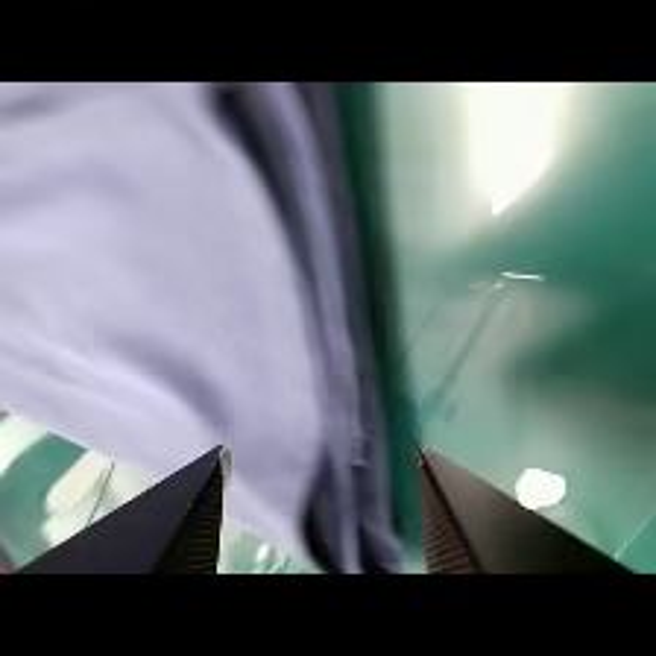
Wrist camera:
what depth is the spot at pixel (x=89, y=549) at
(in cm) Roughly is fine. Spell it out.
Answer:
eleven centimetres
How far apart, point to point, are the spot at pixel (x=83, y=549) and the spot at pixel (x=502, y=540)? (in cm) Roughly is fine. Spell it out.
Answer:
seven centimetres
What's the range from the camera to the spot at pixel (x=83, y=549)? (in cm) Roughly is fine. Spell it out.
Answer:
eleven centimetres
whats closer to the camera the spot at pixel (x=461, y=516) or the spot at pixel (x=142, y=546)
Answer:
the spot at pixel (x=142, y=546)
